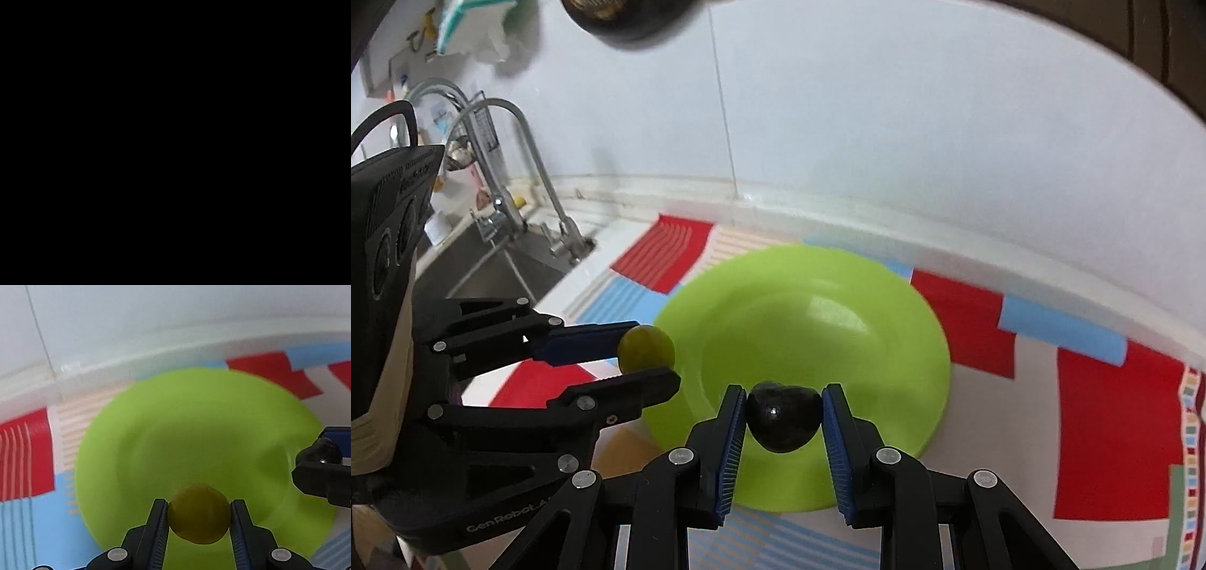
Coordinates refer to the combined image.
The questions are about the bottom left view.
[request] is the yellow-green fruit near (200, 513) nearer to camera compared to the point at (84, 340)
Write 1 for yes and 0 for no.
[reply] 1
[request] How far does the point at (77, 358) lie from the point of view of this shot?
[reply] ~251 millimeters
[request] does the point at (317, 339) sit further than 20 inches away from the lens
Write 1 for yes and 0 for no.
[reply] 0
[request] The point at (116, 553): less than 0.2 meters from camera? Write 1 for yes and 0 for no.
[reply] 1
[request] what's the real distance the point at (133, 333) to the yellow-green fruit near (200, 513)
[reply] ~211 millimeters
